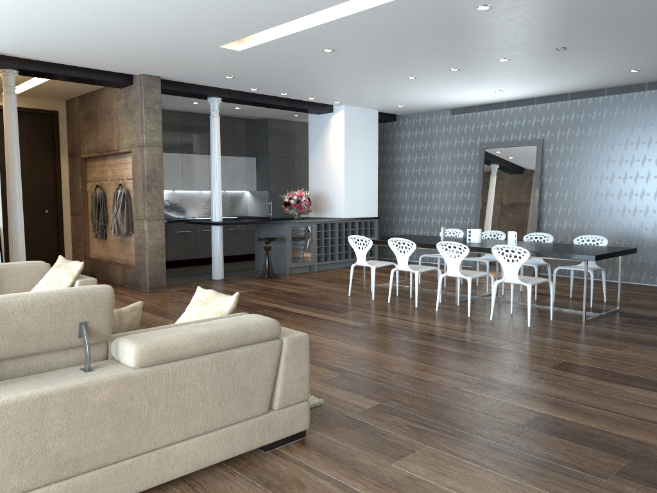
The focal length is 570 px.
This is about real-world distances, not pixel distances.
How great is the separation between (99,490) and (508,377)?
292 cm

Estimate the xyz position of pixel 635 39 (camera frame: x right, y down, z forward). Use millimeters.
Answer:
(3283, -2212, 6084)

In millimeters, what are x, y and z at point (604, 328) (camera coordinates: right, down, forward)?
(2776, 829, 5718)

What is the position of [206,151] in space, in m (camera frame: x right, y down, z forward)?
(-2.47, -1.91, 11.50)

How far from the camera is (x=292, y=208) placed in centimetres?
1007

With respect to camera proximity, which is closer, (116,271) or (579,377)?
(579,377)

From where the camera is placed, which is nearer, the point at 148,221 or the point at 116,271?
the point at 148,221

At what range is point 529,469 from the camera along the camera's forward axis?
2.78m

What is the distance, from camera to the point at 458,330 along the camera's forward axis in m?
5.68

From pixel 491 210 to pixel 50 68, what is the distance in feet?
23.9

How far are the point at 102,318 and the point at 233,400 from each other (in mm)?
740

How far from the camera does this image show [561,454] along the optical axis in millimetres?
2942

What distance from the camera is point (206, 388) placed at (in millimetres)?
2673

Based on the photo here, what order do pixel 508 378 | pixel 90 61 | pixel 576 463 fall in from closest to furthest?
pixel 576 463, pixel 508 378, pixel 90 61

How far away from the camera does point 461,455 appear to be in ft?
9.62

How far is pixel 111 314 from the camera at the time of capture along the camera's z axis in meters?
2.52

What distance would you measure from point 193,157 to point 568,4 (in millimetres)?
7949

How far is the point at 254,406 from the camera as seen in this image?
288 centimetres

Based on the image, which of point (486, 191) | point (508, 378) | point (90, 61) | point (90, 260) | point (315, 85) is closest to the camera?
point (508, 378)

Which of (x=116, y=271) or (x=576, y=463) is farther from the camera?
(x=116, y=271)

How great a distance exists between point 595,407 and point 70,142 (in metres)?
9.15

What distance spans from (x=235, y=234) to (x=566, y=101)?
6569 mm

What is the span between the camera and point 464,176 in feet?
35.1
